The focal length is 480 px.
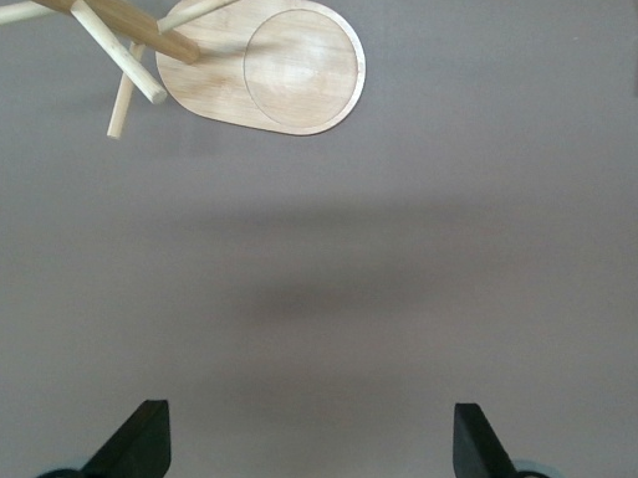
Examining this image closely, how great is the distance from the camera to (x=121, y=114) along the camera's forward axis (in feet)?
1.230

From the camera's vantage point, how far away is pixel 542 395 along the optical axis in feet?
1.943

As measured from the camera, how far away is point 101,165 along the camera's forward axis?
541 mm

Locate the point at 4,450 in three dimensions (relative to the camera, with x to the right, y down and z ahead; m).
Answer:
(-0.397, 0.267, 0.633)

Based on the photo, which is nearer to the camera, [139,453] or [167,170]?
[139,453]

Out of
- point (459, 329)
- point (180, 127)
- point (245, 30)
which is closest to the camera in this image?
point (245, 30)

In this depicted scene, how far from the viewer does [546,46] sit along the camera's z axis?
19.41 inches

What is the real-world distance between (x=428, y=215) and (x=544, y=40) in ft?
0.729

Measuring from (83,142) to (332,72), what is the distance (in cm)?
28.1

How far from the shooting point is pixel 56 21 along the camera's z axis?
0.507 metres

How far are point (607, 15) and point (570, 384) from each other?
0.431 metres

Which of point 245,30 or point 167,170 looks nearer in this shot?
point 245,30

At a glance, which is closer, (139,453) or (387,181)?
(139,453)

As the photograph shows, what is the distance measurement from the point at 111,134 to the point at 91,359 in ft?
1.120

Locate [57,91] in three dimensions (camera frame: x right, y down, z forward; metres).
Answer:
(-0.278, -0.158, 0.523)

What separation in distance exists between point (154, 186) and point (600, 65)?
503 mm

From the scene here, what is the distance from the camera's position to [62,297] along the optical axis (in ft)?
1.903

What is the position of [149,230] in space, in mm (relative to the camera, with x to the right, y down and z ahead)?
(-191, -10, 557)

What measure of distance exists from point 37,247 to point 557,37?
2.037ft

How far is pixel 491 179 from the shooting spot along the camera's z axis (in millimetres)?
529

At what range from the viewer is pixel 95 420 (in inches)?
24.36

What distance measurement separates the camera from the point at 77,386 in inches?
23.95

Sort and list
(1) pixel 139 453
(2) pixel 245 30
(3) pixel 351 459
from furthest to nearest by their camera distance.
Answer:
(3) pixel 351 459
(2) pixel 245 30
(1) pixel 139 453
